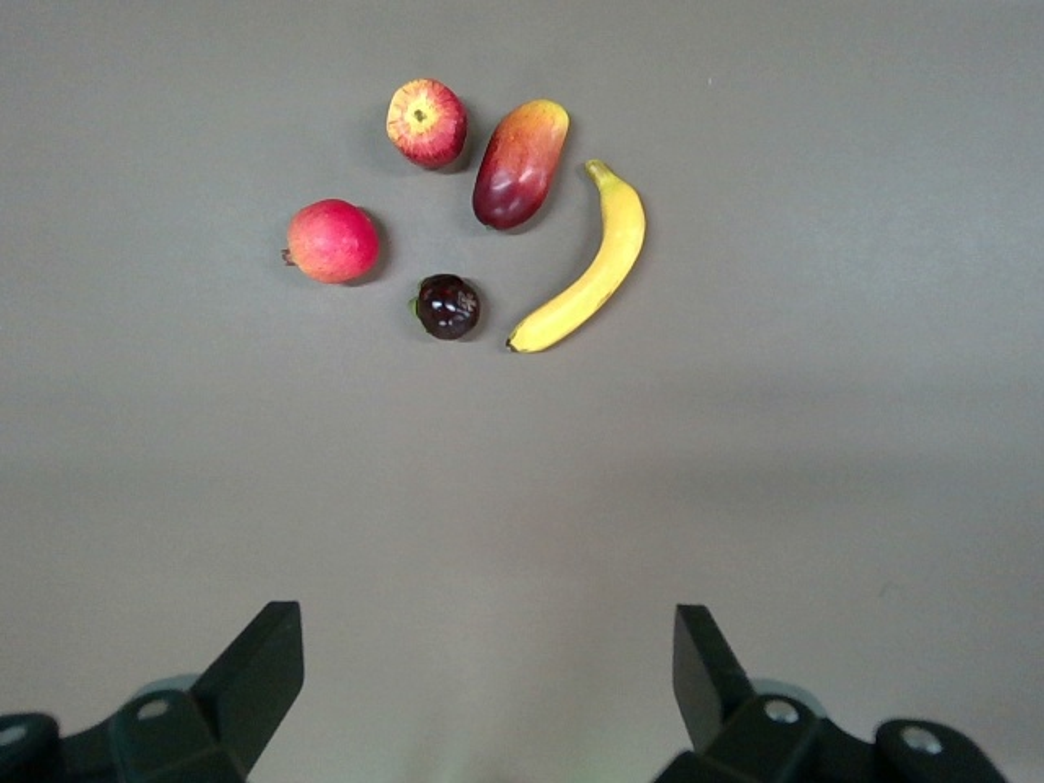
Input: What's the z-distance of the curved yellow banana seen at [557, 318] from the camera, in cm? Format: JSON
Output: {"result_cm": 58.4}
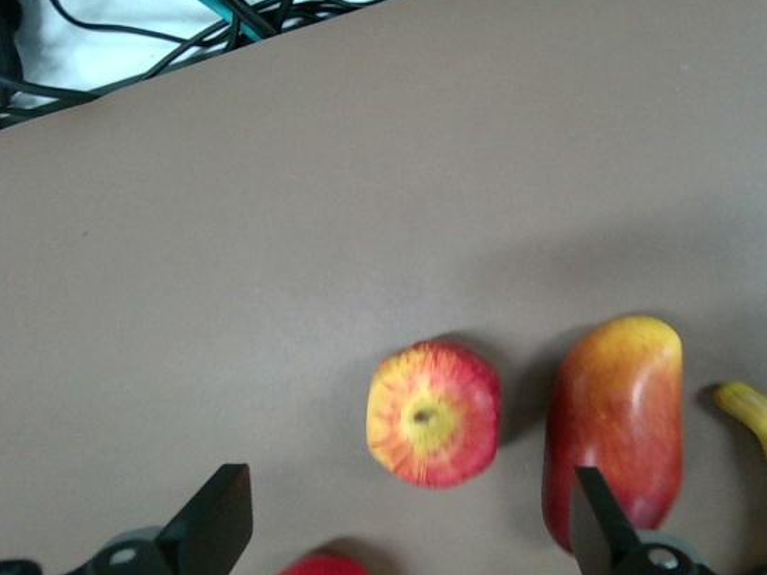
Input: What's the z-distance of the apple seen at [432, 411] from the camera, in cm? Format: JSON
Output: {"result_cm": 25.0}
